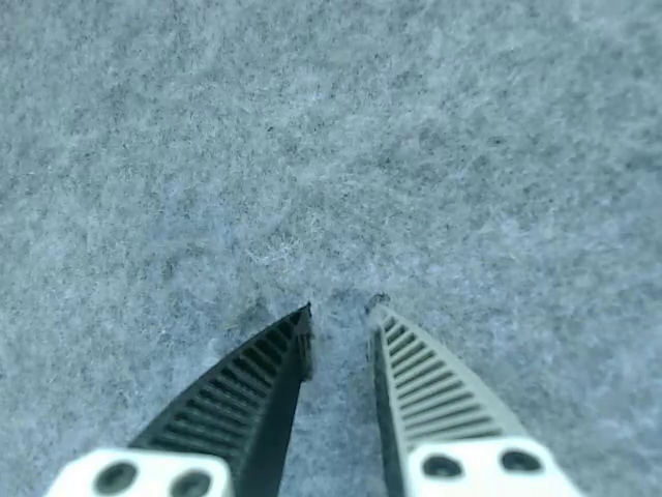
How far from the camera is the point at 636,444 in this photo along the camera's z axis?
10.3 centimetres

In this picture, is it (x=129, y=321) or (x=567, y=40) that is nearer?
(x=567, y=40)

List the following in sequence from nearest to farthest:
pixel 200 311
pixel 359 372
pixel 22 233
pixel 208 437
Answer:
1. pixel 208 437
2. pixel 359 372
3. pixel 200 311
4. pixel 22 233

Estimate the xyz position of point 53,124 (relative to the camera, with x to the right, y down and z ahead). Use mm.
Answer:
(-106, -47, 179)

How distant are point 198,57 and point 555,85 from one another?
0.11m

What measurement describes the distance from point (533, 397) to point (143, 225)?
5.11 inches

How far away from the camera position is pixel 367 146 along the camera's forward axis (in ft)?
0.42

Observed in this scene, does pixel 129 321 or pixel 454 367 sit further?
pixel 129 321

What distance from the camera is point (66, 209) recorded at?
6.91 inches

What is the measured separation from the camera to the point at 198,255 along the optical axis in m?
0.15

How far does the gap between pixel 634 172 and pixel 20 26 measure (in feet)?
0.73

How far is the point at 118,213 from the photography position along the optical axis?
165mm

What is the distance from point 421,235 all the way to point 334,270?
2.7cm

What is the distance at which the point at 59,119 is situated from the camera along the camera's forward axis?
6.98 inches

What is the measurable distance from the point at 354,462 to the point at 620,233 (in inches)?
3.51

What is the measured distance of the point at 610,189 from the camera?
0.346ft

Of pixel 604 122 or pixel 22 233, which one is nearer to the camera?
pixel 604 122

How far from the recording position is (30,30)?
0.605 feet

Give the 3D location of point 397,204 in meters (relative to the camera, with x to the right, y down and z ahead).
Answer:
(0.018, -0.012, 0.125)

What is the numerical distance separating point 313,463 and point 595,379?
0.08m

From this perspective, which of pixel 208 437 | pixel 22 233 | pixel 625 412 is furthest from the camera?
pixel 22 233

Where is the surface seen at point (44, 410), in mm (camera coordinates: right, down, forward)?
(-110, 63, 181)

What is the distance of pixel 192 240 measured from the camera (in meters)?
0.15
